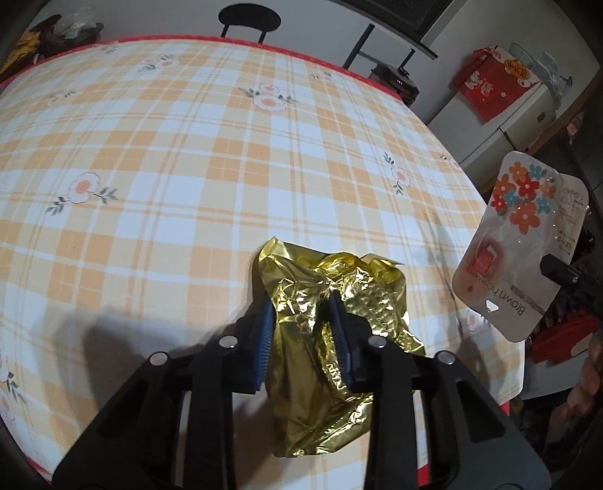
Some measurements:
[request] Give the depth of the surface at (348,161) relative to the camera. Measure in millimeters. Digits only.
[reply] 225
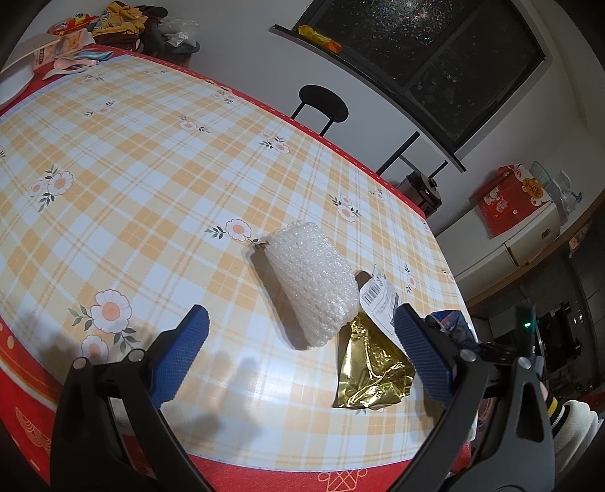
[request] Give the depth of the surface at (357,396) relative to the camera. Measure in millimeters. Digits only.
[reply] 198
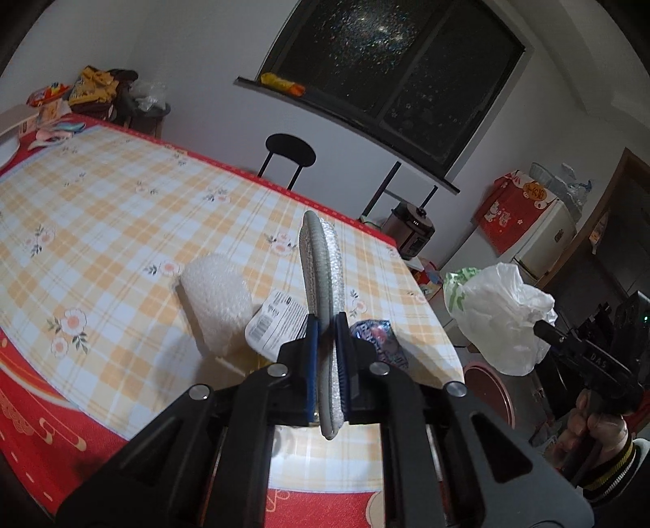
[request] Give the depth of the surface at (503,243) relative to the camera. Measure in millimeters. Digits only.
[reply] 1344
